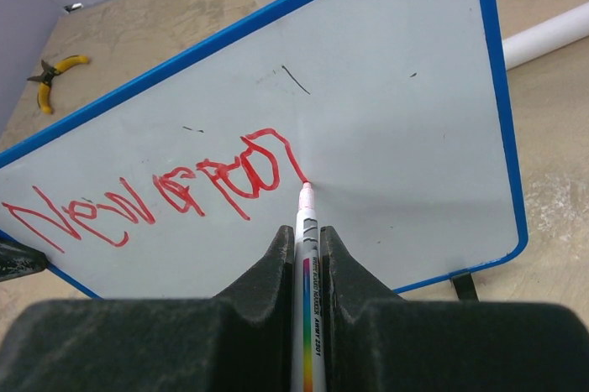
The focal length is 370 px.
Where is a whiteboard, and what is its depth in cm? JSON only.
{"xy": [344, 93], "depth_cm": 17.0}
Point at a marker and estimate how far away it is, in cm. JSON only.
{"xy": [307, 352], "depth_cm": 9.6}
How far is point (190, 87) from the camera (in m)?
0.168
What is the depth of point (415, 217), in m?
0.221
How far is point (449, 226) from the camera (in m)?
0.226
